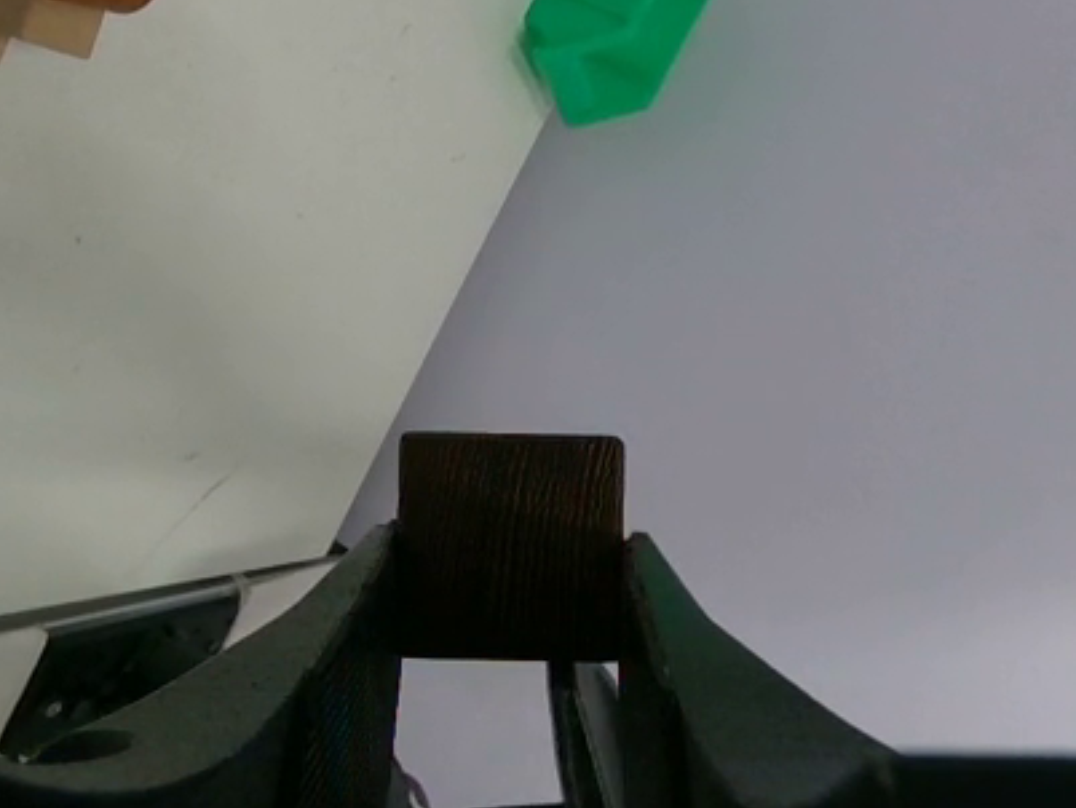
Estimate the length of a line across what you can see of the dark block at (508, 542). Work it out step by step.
Physical size ≈ 2.9 cm
Endpoints: (506, 659), (510, 437)
Size in pixels = sqrt((510 - 506)^2 + (659 - 437)^2) = 222 px
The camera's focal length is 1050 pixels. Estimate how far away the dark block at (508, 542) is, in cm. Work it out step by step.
Depth = focal length * physical size / size in pixels = 1050 * 2.9 / 222 = 13.7 cm
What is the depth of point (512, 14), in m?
0.707
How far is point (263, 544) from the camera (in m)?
0.765
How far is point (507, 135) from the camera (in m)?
0.803
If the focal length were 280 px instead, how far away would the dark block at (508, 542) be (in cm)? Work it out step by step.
Depth = focal length * physical size / size in pixels = 280 * 2.9 / 222 = 3.7 cm
